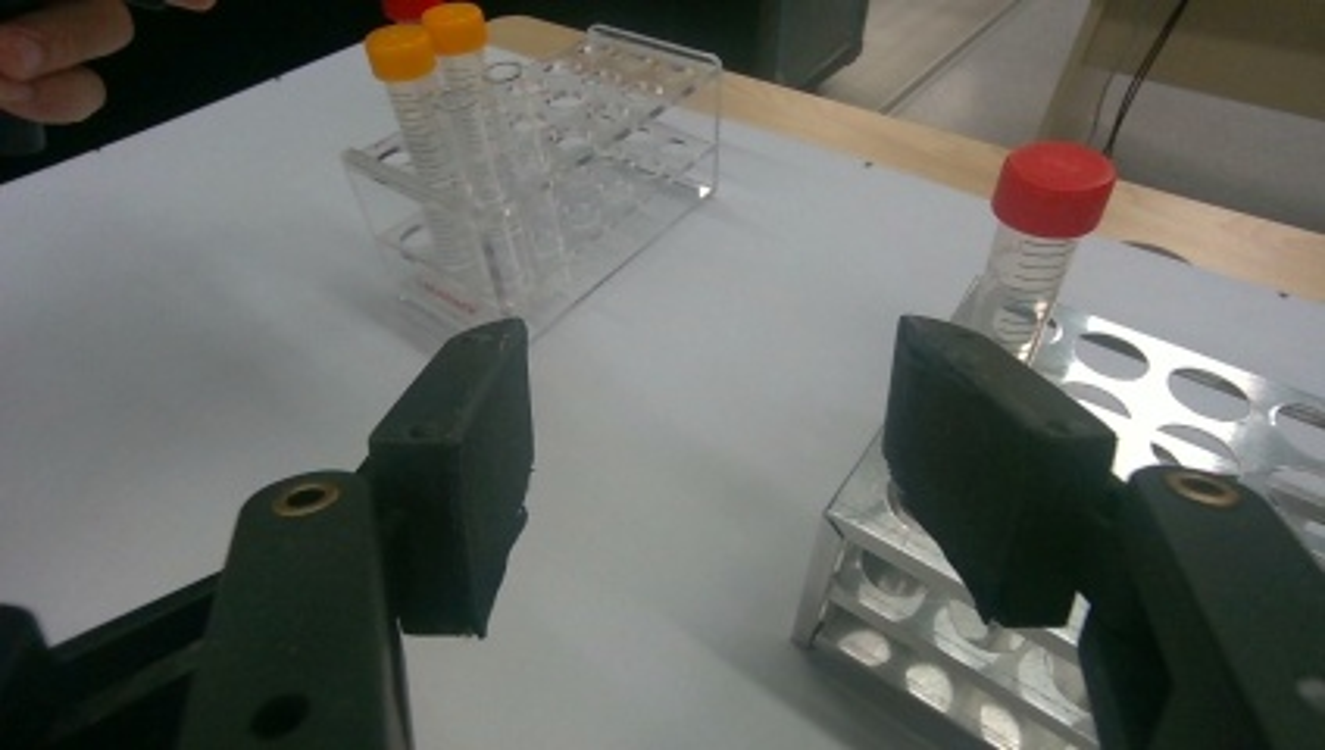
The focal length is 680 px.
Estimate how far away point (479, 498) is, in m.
0.077
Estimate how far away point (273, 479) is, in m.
0.250
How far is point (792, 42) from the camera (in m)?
1.596
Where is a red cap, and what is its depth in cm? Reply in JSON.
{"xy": [1054, 179], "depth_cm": 13.3}
